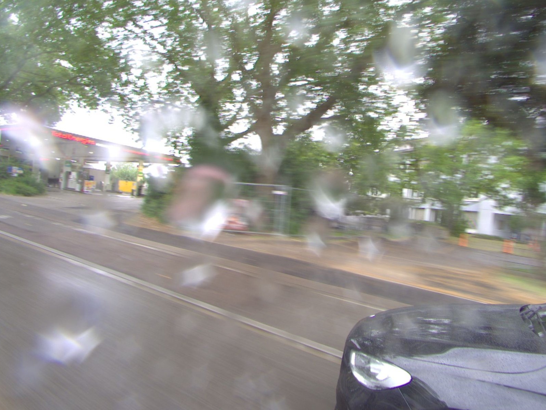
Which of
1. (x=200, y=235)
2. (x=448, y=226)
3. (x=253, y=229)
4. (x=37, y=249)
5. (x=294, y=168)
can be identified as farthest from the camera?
(x=448, y=226)

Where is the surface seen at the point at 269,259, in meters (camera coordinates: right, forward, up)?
(-0.09, 8.73, -1.35)

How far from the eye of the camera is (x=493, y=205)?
36271 millimetres

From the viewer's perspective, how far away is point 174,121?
21.3 m

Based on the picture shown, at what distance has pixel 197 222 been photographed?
13.6 m

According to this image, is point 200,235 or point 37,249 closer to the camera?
point 37,249

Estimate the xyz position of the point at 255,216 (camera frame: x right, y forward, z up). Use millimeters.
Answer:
(-739, 14151, -447)

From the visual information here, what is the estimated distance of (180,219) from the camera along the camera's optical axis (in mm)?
14768

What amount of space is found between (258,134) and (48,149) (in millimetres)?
45269

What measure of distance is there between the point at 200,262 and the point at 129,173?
75698 mm

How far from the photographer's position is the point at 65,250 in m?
7.83

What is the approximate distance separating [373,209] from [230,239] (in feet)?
157

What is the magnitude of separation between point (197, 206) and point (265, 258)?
23.7 ft

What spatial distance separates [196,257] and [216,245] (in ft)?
6.21

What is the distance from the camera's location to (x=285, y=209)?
15.4 metres

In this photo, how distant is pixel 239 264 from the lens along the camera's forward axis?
802cm

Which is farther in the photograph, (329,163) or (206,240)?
(329,163)

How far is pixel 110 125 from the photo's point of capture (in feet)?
100

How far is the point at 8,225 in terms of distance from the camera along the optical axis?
10.5 meters

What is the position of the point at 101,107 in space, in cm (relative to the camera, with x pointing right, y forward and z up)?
(-1446, 2949, 792)

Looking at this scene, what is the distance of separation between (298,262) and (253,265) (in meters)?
1.31

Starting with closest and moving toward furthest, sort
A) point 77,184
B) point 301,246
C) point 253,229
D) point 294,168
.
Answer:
point 301,246 < point 253,229 < point 294,168 < point 77,184

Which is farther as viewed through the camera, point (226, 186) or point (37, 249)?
point (226, 186)
